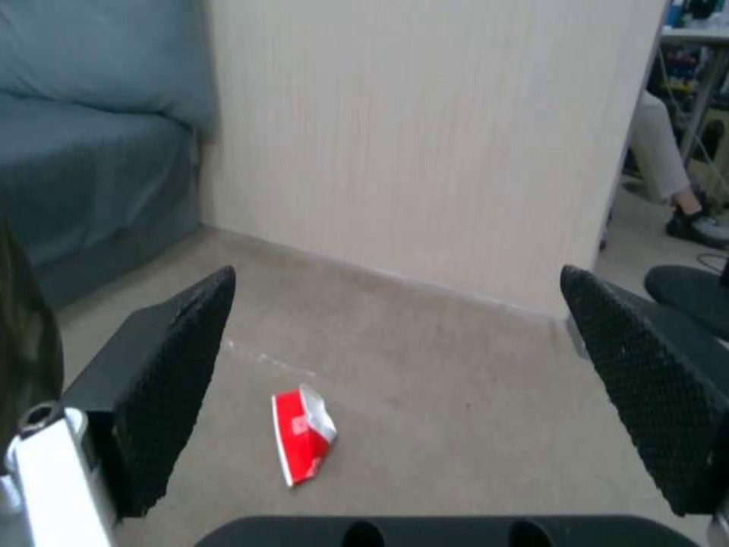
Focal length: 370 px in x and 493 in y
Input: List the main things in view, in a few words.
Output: Gripper fingers, crumpled red and white item, floor, pale panel, blue-grey seat, person's leg and shoe, table
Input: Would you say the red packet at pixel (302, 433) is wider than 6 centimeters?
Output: Yes.
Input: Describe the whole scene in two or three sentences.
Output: The photo looks down at a beige floor between two dark gripper fingers, with a crumpled piece of litter lying on it. Behind it are a pale panel and a blue-grey upholstered seat on the left. On the right, past the edge of the panel, part of a seated person's leg and shoe can be seen near a table.
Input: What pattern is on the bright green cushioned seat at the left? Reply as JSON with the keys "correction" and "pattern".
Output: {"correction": "The seat at the left is blue-grey, not bright green.", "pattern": "none visible, it looks plain"}
